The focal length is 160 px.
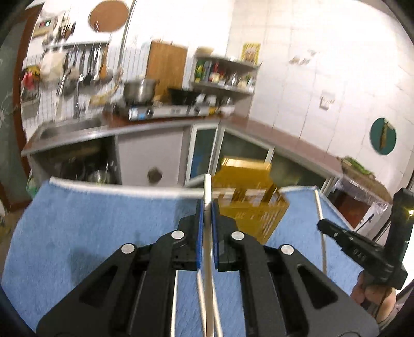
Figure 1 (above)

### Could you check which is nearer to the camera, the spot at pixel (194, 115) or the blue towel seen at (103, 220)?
the blue towel seen at (103, 220)

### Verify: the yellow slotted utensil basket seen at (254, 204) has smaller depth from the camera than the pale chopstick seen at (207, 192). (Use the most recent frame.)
no

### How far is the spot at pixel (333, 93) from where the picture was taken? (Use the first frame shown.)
around 1045 millimeters

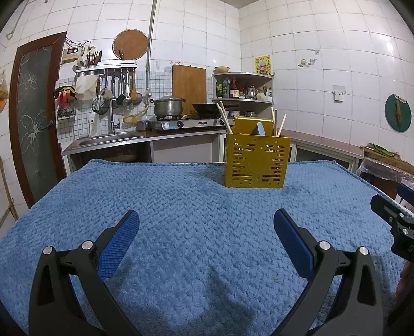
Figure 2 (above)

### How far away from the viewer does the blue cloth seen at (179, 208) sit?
around 299 millimeters

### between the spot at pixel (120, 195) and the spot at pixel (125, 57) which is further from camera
the spot at pixel (125, 57)

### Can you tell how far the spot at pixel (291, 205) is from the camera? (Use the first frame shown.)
around 468 millimeters

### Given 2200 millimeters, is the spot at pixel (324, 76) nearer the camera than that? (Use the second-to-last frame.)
yes

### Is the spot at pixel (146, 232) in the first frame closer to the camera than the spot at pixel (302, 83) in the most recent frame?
yes

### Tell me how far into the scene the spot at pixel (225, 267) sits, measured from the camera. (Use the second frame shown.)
around 177 millimeters

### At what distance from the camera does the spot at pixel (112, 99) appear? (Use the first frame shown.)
around 1130 millimeters

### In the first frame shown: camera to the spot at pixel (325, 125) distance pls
around 1205 millimeters

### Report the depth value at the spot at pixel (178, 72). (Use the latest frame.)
around 1521 millimeters

